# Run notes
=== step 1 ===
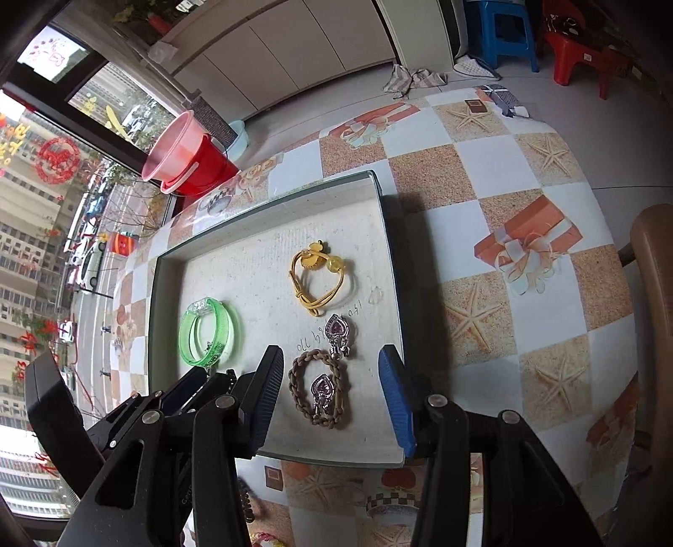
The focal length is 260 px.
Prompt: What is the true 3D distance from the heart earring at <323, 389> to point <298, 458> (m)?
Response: Roughly 0.057 meters in a straight line.

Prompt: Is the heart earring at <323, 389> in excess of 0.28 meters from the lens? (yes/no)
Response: No.

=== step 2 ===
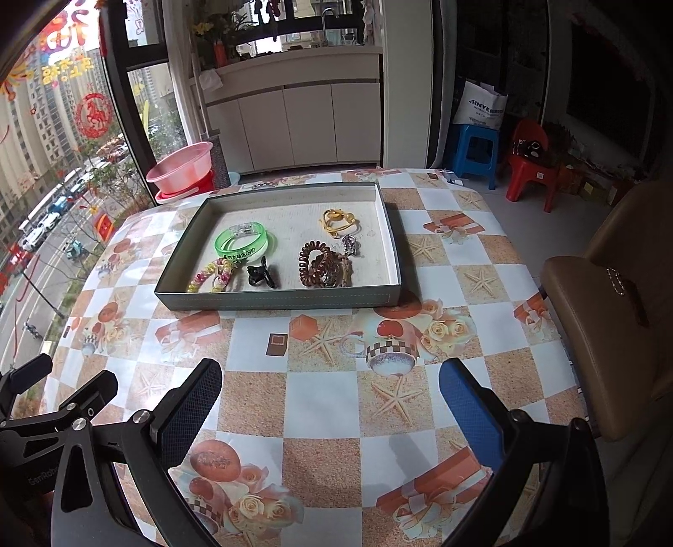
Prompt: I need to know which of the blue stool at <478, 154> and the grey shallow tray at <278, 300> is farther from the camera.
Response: The blue stool.

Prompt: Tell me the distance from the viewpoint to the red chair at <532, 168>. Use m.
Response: It's 1.151 meters away.

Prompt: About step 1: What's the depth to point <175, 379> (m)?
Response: Its depth is about 0.270 meters.

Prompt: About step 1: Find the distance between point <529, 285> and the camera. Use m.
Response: Its depth is about 0.149 meters.

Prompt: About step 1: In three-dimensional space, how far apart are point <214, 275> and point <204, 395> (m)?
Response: approx 0.153 meters

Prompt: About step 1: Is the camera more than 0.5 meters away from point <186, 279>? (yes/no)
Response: No.

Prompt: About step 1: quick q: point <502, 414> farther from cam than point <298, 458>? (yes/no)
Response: No.

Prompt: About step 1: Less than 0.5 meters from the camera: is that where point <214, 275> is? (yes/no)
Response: Yes.

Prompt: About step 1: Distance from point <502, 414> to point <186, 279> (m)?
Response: approx 0.344 meters

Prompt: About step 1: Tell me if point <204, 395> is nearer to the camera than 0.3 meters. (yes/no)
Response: Yes.

